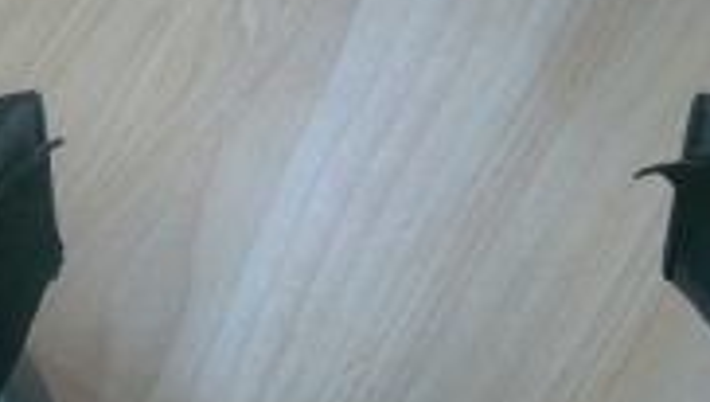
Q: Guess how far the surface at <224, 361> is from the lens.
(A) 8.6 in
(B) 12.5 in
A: A
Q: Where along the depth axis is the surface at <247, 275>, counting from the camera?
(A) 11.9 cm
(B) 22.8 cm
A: B
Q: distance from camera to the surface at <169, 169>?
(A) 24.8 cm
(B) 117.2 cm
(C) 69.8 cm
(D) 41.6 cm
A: A
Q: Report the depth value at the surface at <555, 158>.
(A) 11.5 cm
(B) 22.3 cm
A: B
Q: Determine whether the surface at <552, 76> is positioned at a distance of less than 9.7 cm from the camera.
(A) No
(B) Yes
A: A
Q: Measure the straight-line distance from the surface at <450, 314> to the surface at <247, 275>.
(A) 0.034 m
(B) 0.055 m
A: B
